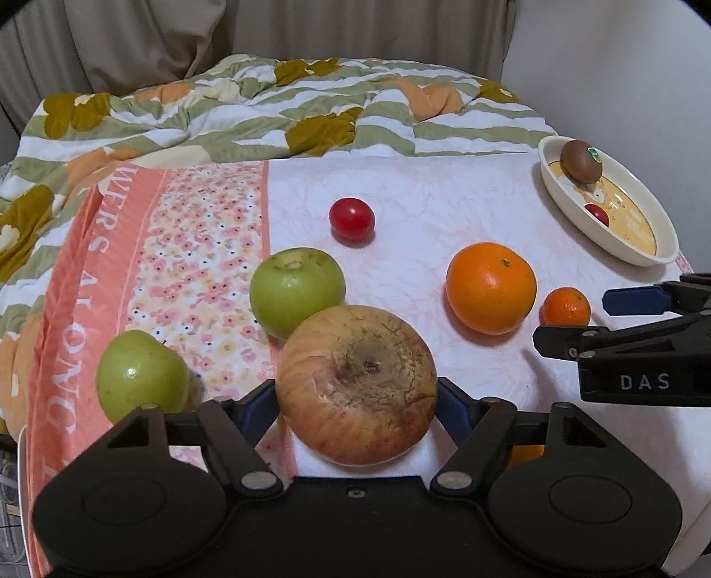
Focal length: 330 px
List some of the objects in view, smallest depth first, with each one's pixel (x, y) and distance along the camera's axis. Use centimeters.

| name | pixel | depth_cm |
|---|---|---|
| green apple | [135, 369] | 13.2 |
| green apple | [292, 285] | 15.9 |
| large orange | [490, 288] | 17.2 |
| red cherry tomato | [351, 219] | 21.9 |
| red cherry tomato | [598, 212] | 23.7 |
| brown kiwi | [582, 162] | 28.0 |

